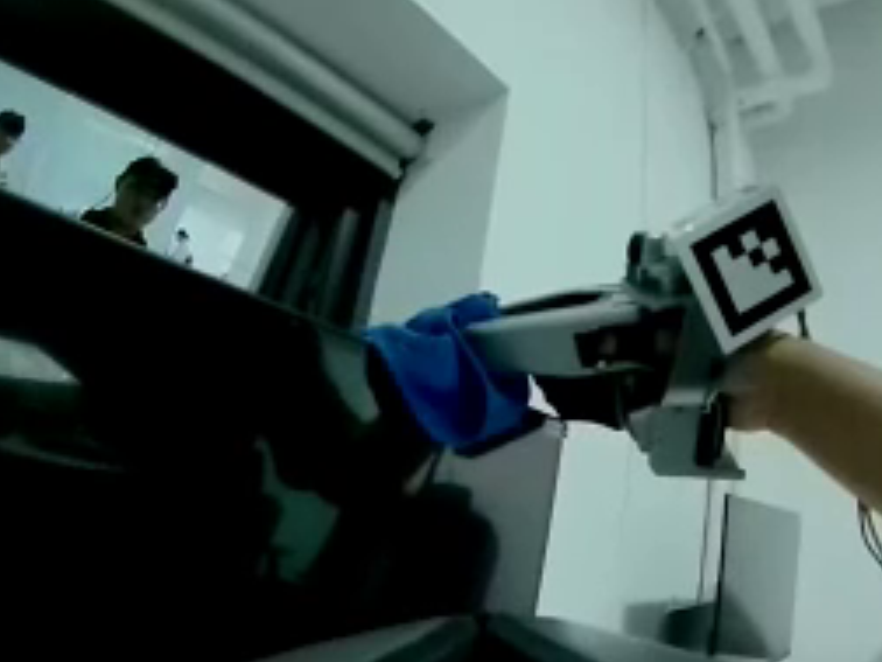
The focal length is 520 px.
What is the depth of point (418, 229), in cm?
81.2
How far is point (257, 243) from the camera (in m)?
0.965
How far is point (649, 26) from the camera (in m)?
1.403
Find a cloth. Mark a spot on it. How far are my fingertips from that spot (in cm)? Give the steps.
Where the fingertips would meet: at (516, 610), depth ~ 11.0 cm
Cloth: at (456, 373), depth ~ 27.7 cm
Forward = object depth - fingertip depth = 27.7 - 11.0 = 16.7 cm
Right of the fingertips ~ -2.1 cm
Down from the fingertips ~ -5.1 cm
Straight-line distance = sqrt(forward**2 + right**2 + down**2) = sqrt(16.7**2 + (-2.1)**2 + (-5.1)**2) = 17.6 cm
